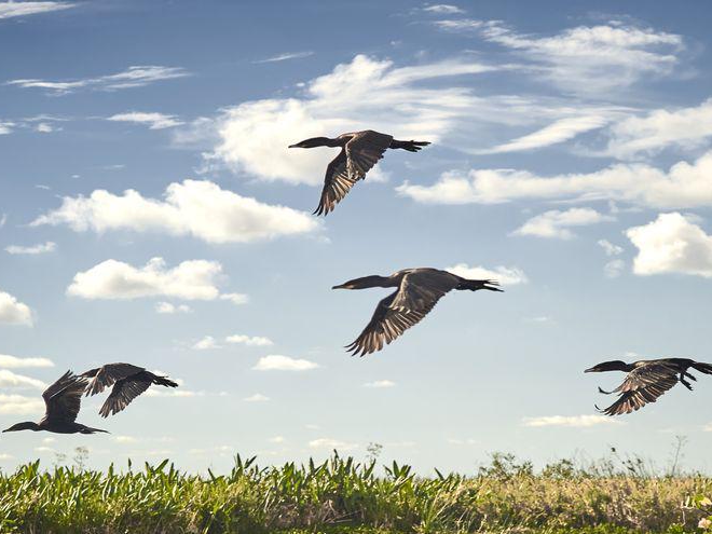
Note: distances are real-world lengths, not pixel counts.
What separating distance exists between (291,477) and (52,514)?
2.74 m

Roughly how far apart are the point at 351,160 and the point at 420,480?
421 centimetres

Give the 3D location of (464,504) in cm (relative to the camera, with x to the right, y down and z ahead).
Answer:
(129, 283, 1160)

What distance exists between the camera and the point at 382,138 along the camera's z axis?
12.4 m

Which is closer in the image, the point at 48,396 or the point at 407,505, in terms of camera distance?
the point at 407,505

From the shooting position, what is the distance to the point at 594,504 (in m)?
11.9

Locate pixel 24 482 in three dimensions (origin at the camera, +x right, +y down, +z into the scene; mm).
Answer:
(-3986, 2601, 12109)

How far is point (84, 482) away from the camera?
40.0ft

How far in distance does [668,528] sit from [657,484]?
1039 millimetres

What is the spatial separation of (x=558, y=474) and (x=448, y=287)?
5822 millimetres

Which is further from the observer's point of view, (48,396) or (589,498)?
(48,396)

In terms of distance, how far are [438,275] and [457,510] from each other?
298cm

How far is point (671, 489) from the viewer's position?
472 inches

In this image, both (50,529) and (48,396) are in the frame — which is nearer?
(50,529)

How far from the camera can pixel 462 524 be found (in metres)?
11.1

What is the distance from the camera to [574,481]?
1354cm

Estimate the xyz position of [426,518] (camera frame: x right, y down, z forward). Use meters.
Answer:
(0.80, 2.82, 10.96)

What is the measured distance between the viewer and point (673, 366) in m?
11.3

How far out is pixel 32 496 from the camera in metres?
11.3

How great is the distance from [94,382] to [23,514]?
219cm

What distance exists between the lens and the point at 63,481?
12.1 metres
